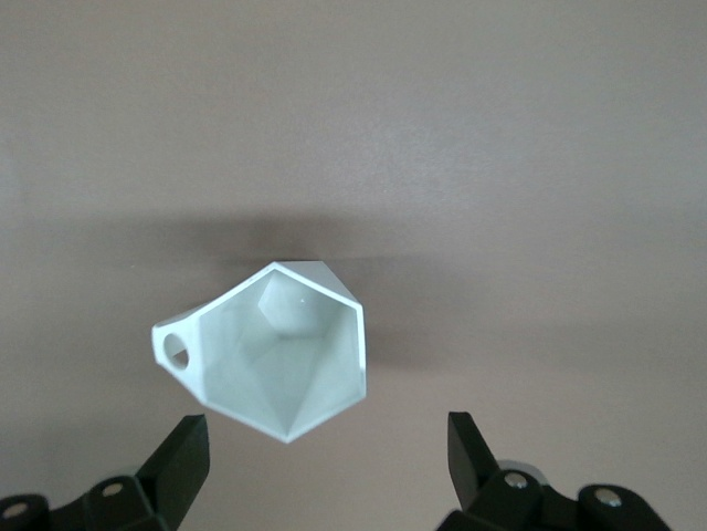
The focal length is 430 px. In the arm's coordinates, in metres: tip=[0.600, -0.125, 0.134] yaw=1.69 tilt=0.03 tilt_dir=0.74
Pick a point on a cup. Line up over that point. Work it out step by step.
Cup: at (282, 349)
Where the gripper would land: (330, 390)
Gap right in the picture ≈ -0.032 m
Gap up in the picture ≈ -0.005 m (measured parallel to the ground, though from here the point appears above the landing spot)
Picture right, in the arm's axes = (cos(yaw), sin(yaw)) = (cos(1.69), sin(1.69)) = (-0.119, 0.993)
Picture up, in the arm's axes = (-sin(yaw), cos(yaw)) = (-0.993, -0.119)
Move = gap right · picture right + gap up · picture up = -0.032 · (-0.119, 0.993) + (-0.005) · (-0.993, -0.119) = (0.009, -0.031) m
New position = tip + move = (0.600, -0.125) + (0.009, -0.031) = (0.609, -0.156) m
Distance to move = √(0.009² + (-0.031)²) = 0.032 m
Lined up before the move (within 0.02 m)? 0.032 ≥ 0.02, so no
